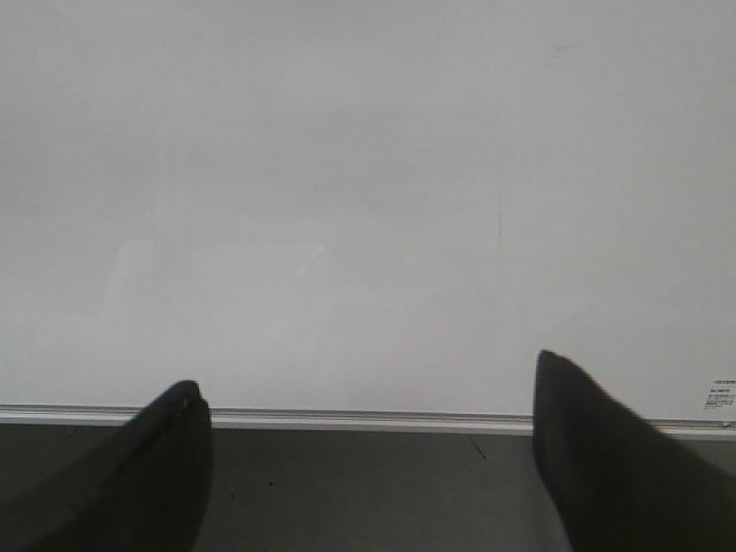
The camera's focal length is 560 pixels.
- Estimate how much forward motion is left before the fingertips come level with the small label at (722, 397). Roughly is fine.
- 233mm
- Relative to where the hand is now, is the small label at (722, 397) left or right?
- right
- sideways move needed to align with the rail at (368, 418)? Roughly is fine.
- left by 2mm
- How deep is the rail at (368, 418) relative to the fingertips, in the gripper's pointing direction? Roughly is fine.
- 239mm
